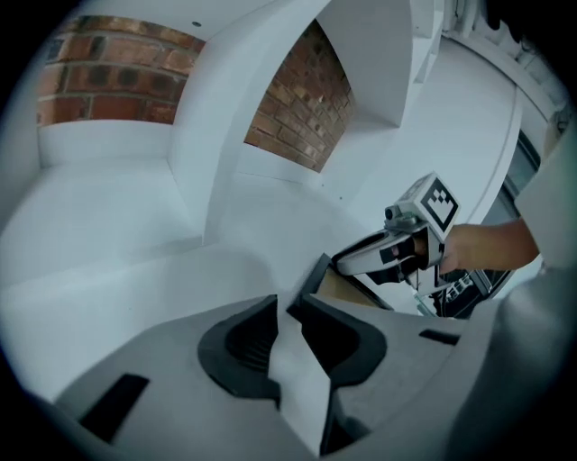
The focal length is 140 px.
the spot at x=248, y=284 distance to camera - 12 centimeters
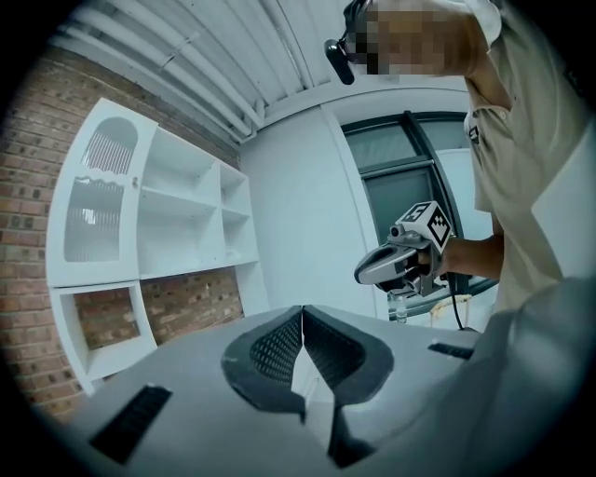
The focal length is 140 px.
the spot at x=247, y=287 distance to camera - 97 centimeters
